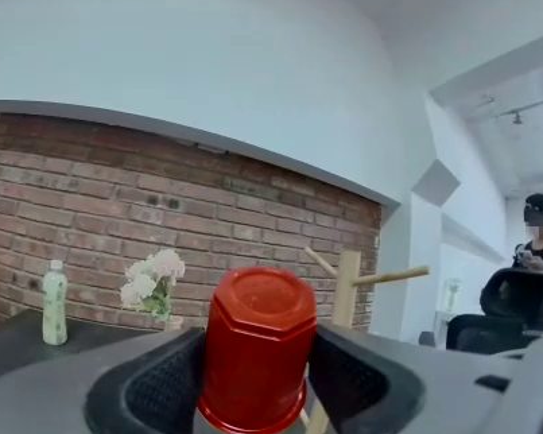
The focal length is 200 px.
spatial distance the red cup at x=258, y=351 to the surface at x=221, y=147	70 cm
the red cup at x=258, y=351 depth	8 cm
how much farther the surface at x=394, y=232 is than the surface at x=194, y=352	93 cm
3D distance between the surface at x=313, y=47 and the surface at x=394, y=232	104 cm
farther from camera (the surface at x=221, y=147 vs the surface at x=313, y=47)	the surface at x=313, y=47
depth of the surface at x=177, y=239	64 cm
